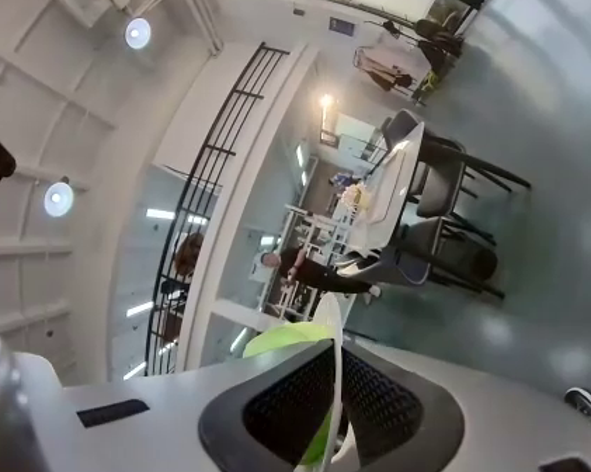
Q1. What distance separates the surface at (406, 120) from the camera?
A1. 96 centimeters

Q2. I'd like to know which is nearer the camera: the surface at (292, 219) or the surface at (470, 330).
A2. the surface at (470, 330)

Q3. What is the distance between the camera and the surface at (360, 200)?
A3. 144 centimeters

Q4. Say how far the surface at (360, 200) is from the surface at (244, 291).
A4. 443 centimeters

